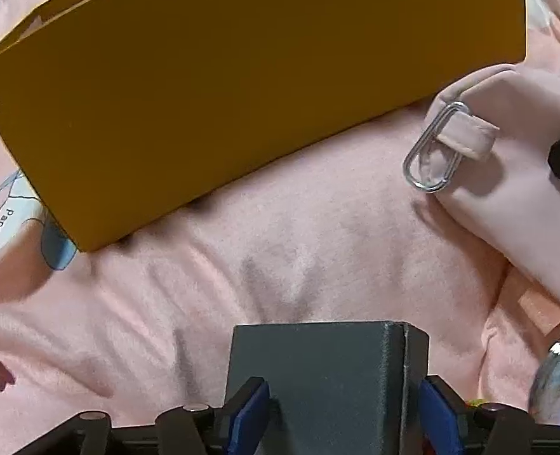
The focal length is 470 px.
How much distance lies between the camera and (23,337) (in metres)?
0.17

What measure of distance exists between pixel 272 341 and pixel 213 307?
5.9 centimetres

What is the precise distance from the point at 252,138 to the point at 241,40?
5.2 cm

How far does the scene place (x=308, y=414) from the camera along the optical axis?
13.8 centimetres

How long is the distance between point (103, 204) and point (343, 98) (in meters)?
0.14

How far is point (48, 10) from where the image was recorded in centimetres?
33.6

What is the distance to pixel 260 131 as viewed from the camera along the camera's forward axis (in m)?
0.24

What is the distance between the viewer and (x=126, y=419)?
0.572 feet

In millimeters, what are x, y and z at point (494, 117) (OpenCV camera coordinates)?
(87, -47, 178)

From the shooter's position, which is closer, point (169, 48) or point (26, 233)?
point (169, 48)

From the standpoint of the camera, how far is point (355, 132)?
9.98 inches

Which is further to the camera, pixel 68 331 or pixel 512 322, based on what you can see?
pixel 512 322

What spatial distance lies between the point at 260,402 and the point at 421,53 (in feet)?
0.66

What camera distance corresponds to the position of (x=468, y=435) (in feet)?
0.30

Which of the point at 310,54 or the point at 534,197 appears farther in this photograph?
the point at 310,54

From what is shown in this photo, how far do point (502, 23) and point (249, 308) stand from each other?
0.22 meters

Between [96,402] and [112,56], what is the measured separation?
145 mm

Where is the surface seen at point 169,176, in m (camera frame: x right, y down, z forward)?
(-0.056, -0.026, 0.235)

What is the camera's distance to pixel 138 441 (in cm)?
9.1

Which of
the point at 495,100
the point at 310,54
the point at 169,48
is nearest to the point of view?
the point at 495,100

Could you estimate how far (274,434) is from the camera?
142 millimetres

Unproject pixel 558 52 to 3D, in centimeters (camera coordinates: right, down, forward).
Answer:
(21.9, -15.0, 32.0)

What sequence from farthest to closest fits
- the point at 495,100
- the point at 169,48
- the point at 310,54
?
the point at 310,54, the point at 169,48, the point at 495,100
